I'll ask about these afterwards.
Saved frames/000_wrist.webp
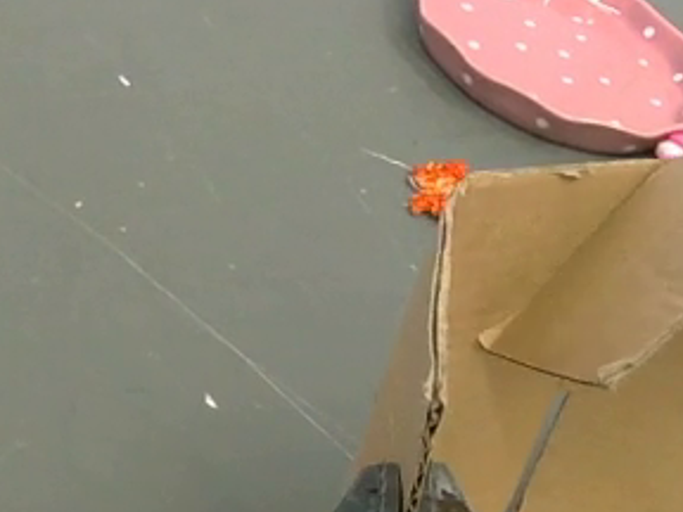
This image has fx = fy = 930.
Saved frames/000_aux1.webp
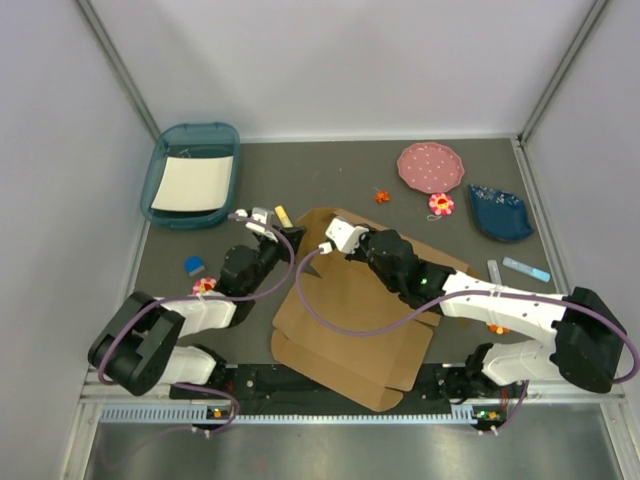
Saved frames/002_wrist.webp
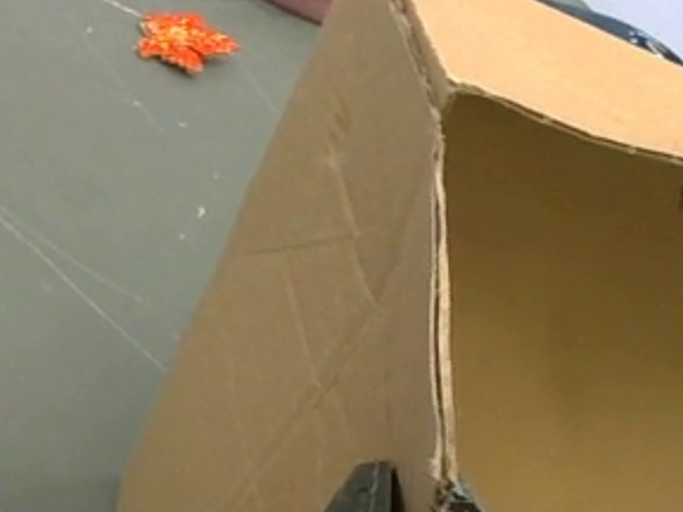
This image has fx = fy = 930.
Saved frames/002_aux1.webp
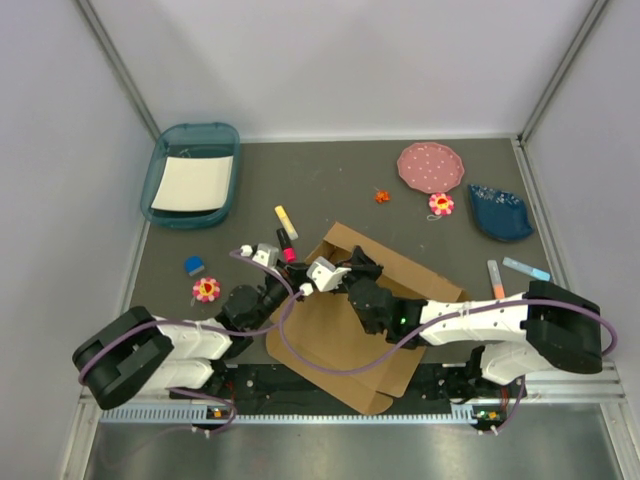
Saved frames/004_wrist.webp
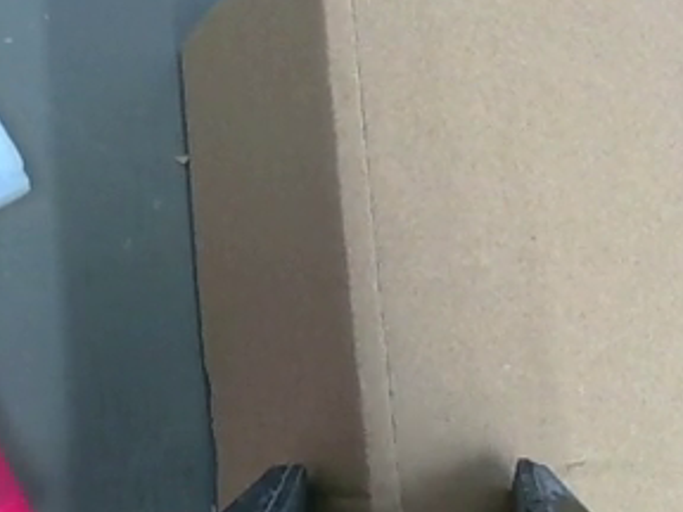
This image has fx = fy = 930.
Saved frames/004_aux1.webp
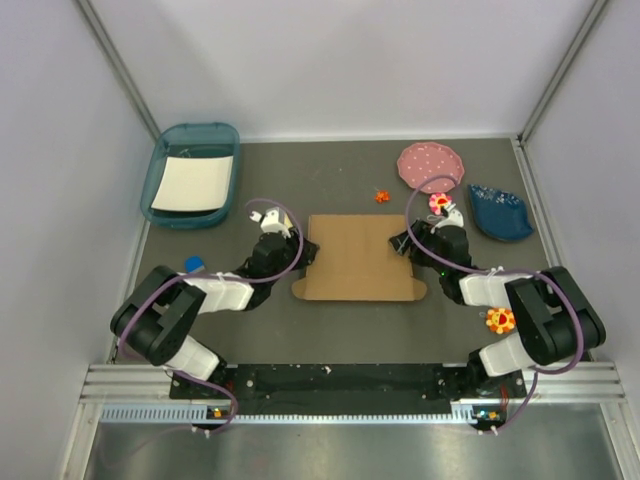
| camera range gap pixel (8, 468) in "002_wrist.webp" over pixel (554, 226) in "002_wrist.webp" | 51 millimetres |
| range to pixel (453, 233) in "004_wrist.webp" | 149 millimetres |
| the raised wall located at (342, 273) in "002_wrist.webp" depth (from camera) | 157 millimetres |
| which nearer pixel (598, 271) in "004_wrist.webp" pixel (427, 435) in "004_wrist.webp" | Pixel (427, 435) in "004_wrist.webp" |
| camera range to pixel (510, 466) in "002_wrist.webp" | 293 millimetres |
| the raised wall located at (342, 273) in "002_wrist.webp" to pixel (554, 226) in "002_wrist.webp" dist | 80 millimetres |
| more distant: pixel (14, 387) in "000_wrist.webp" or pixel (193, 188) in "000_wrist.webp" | Pixel (193, 188) in "000_wrist.webp" |
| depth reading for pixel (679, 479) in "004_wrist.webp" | 161 millimetres |
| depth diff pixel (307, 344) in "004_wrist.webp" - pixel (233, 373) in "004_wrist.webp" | -25 millimetres |
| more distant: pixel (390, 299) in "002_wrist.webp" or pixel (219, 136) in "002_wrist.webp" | Pixel (219, 136) in "002_wrist.webp" |
